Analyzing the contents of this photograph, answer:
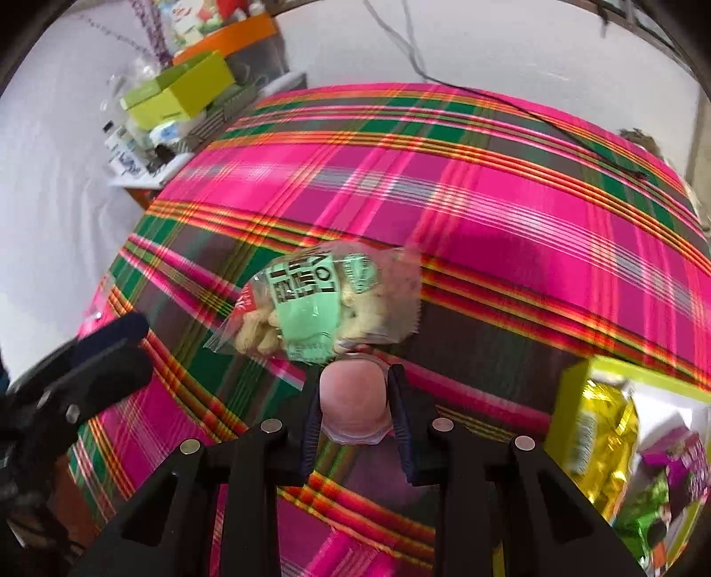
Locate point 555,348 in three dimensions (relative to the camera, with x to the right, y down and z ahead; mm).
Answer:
(112, 26, 121)

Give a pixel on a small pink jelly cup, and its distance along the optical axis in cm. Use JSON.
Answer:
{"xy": [353, 399], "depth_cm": 9.6}

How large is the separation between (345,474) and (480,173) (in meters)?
0.235

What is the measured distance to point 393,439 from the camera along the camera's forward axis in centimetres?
12.4

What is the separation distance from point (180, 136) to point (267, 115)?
0.624ft

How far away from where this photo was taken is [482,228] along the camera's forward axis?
167mm

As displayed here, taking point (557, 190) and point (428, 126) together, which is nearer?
point (557, 190)

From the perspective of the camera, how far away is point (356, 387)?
0.320ft

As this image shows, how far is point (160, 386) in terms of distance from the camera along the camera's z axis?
17.1 centimetres

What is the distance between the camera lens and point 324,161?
9.58 inches

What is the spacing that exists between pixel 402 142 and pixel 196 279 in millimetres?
232

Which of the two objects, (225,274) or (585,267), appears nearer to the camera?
(585,267)

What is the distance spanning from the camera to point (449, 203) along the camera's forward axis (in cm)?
18.3

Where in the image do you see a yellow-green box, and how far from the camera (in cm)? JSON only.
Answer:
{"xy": [573, 381], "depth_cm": 9.4}

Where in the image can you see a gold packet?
(604,434)

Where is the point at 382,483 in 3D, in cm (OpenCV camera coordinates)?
(1.4, 9.1, 11.4)

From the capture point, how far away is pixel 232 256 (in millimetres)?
211

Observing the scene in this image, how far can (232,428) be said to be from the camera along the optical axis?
0.144 meters

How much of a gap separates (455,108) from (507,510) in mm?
361

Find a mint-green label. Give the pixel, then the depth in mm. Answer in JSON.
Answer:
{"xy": [327, 306], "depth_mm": 117}
